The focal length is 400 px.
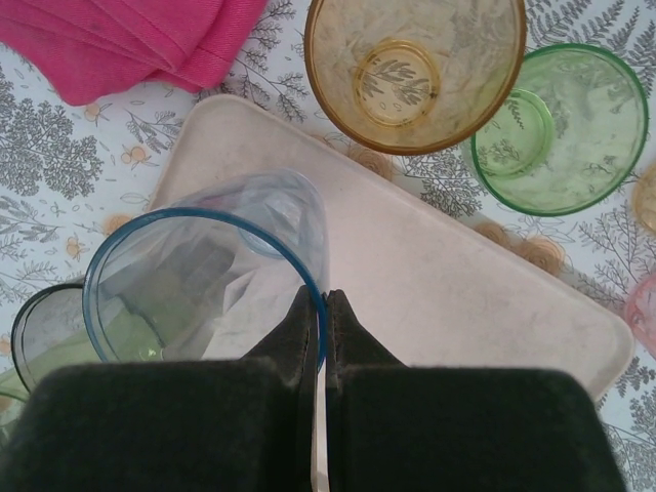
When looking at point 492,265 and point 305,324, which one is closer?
point 305,324

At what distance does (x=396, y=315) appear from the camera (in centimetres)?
32.4

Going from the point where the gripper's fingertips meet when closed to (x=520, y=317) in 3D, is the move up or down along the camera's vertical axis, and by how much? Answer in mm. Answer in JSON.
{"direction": "down", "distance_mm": 38}

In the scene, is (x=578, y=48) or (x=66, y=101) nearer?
(x=578, y=48)

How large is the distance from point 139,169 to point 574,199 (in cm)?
30.5

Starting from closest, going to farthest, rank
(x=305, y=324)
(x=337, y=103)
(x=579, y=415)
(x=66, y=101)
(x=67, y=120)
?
(x=579, y=415) < (x=305, y=324) < (x=337, y=103) < (x=66, y=101) < (x=67, y=120)

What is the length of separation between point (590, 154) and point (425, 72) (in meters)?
0.119

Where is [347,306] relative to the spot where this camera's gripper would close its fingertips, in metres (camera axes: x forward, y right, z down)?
(-0.028, 0.007, 0.000)

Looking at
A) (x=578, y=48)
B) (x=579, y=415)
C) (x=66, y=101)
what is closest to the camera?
(x=579, y=415)

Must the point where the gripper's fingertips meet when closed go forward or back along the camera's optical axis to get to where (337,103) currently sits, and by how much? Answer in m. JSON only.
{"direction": "forward", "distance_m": 0.019}

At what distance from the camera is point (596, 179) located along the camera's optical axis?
21.6cm

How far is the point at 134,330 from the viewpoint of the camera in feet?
0.505

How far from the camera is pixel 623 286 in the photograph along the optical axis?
0.302 meters

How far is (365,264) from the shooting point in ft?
1.038

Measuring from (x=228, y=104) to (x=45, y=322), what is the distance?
18.2cm

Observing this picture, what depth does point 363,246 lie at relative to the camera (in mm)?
313

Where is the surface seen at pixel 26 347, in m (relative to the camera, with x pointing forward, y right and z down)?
(0.205, -0.156, 0.053)

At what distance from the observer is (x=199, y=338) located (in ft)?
0.564

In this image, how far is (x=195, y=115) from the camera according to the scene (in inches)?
11.69

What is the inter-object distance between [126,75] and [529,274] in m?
0.325

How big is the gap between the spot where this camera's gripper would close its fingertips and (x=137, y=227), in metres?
0.068

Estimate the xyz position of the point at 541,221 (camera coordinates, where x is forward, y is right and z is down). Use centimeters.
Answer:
(29.7, 15.7, -1.7)

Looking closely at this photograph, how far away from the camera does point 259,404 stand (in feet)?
0.117

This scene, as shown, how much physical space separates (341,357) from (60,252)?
355 mm

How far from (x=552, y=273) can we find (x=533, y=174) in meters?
0.078

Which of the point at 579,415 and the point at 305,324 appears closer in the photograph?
the point at 579,415

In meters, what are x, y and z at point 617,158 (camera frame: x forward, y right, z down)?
(0.209, 0.150, -0.045)
